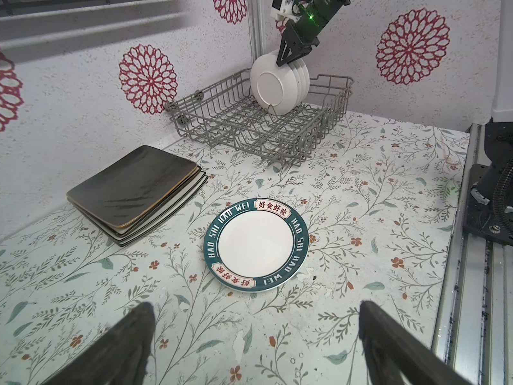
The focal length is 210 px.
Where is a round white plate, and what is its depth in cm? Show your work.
Pixel: (272, 79)
Edges: (254, 96), (293, 72)
Apparent size = sqrt((293 - 254)**2 + (96 - 72)**2) = 46 px
Real size ~ 14.1 cm
Depth = focal length * real size / apparent size = 210 * 14.1 / 46 = 64.4 cm
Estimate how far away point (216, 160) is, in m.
0.593
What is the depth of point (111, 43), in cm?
52.9
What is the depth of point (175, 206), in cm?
44.4
